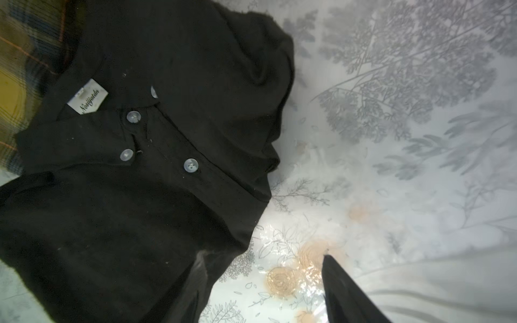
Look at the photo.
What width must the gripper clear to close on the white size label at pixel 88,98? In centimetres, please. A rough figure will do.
around 3 centimetres

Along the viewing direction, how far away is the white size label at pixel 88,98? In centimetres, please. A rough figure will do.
around 16 centimetres

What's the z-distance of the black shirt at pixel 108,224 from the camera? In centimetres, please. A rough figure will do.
around 16 centimetres

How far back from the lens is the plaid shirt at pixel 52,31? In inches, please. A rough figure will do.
around 6 inches

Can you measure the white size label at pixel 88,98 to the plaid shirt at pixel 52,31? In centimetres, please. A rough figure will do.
around 6 centimetres

